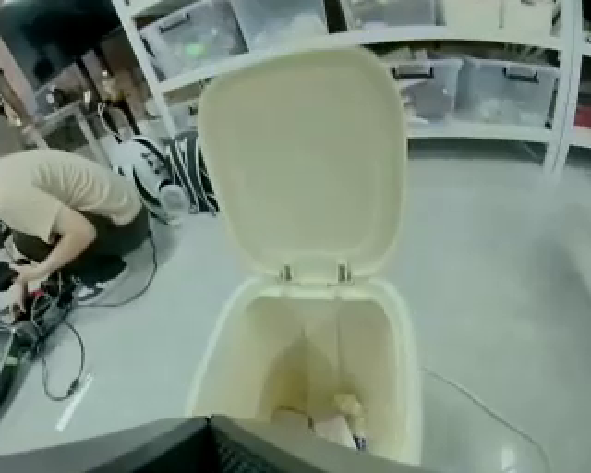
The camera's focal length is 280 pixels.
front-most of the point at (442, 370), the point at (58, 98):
the point at (442, 370)
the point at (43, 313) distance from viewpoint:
818 millimeters
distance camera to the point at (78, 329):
829 millimeters
